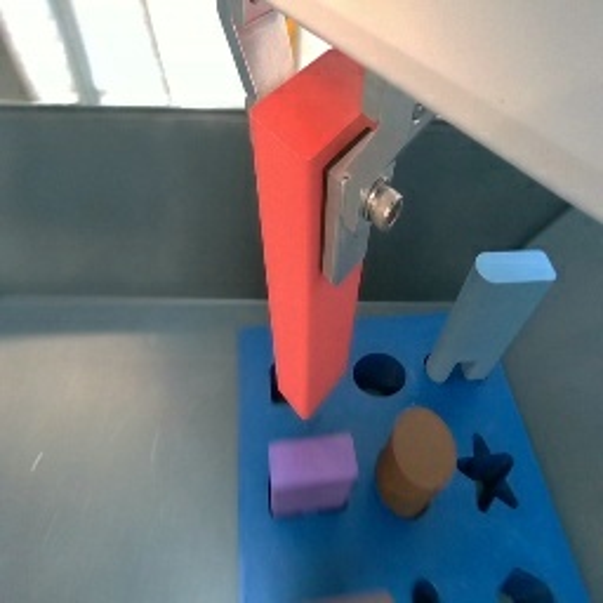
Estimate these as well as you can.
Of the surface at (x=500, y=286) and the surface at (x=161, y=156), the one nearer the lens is the surface at (x=500, y=286).
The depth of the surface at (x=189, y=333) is 38 centimetres.
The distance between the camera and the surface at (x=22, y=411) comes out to 33 centimetres.
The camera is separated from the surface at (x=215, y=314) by 39 centimetres.
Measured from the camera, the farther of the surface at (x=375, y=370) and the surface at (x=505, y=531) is the surface at (x=375, y=370).
